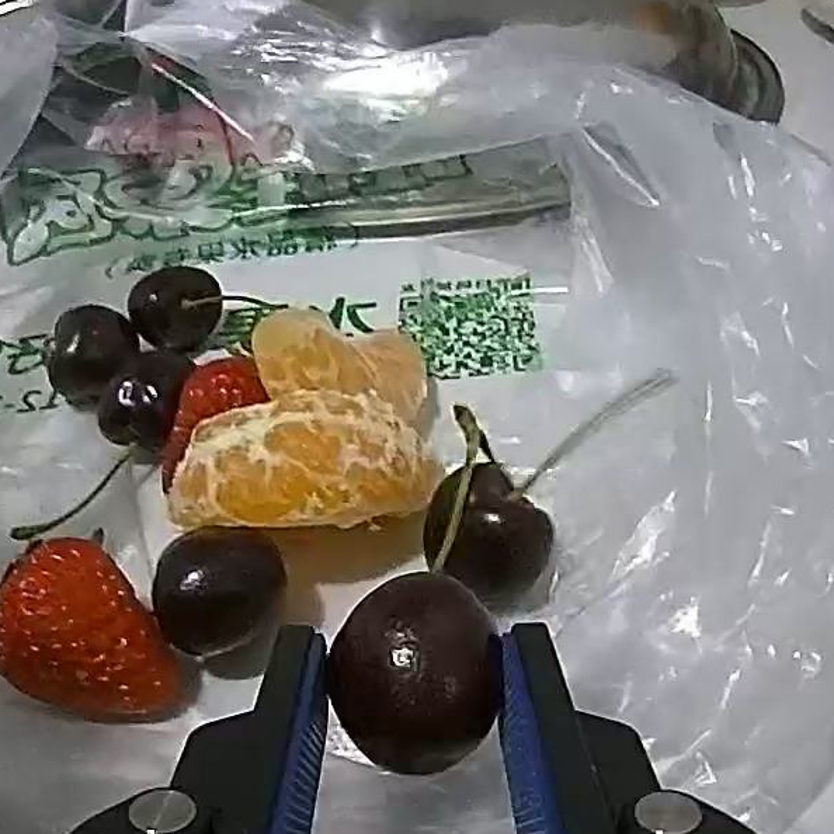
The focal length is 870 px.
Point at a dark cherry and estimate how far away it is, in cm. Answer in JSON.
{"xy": [417, 646], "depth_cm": 11.3}
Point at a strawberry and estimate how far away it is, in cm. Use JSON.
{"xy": [73, 640], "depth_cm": 15.1}
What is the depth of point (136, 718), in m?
0.16
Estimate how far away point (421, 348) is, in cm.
24.4
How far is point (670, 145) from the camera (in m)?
0.20
